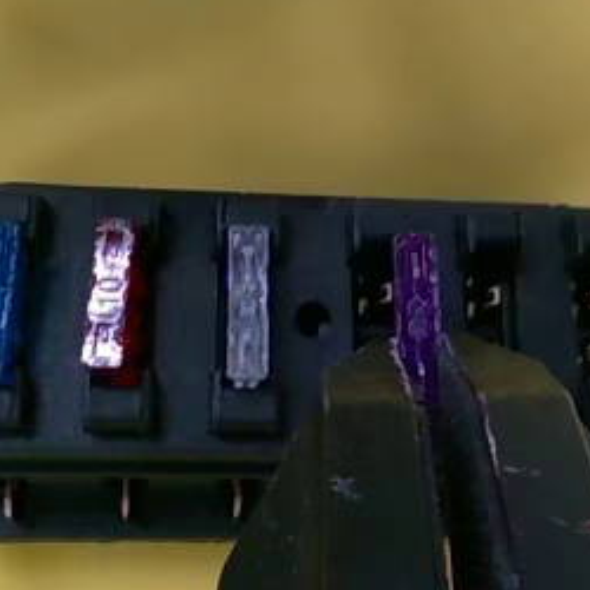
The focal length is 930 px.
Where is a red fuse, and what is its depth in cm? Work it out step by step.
Location: (114, 350)
Endpoints: (114, 218), (114, 385)
Size in the image = 385 - 218 = 167 px
Actual size: about 2.3 cm
Depth = focal length * actual size / size in the image = 930 * 2.3 / 167 = 12.8 cm
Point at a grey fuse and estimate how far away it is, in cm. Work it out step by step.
Location: (246, 237)
Endpoints: (248, 225), (248, 388)
Size in the image = 388 - 225 = 163 px
Actual size: about 2.3 cm
Depth = focal length * actual size / size in the image = 930 * 2.3 / 163 = 13.1 cm
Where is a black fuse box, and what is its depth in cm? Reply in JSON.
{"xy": [57, 444], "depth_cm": 11.6}
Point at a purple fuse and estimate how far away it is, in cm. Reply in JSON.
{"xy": [418, 300], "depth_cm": 10.6}
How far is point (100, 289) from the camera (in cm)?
12.1
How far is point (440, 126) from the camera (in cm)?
15.8
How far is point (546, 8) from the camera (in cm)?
16.8
